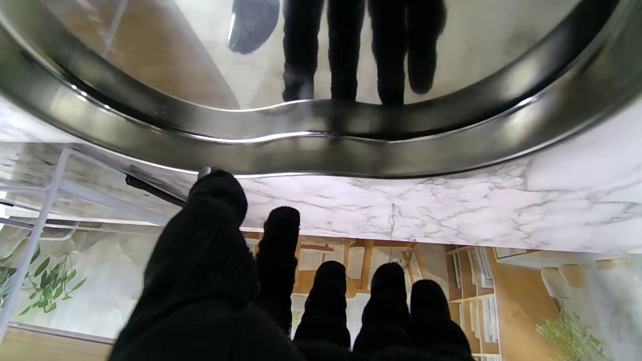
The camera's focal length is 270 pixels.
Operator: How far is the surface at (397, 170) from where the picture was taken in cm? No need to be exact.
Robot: Approximately 13 centimetres
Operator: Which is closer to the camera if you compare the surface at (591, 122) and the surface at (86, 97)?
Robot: The surface at (591, 122)
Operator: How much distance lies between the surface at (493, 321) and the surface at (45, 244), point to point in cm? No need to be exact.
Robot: Approximately 122 centimetres
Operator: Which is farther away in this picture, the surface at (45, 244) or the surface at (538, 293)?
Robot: The surface at (45, 244)
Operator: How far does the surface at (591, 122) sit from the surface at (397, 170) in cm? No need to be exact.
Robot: Approximately 7 centimetres
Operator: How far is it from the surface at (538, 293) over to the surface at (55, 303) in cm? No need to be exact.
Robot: Approximately 122 centimetres
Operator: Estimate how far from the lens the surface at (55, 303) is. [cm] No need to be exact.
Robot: Approximately 71 centimetres
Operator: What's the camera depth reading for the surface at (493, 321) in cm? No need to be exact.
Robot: Approximately 62 centimetres
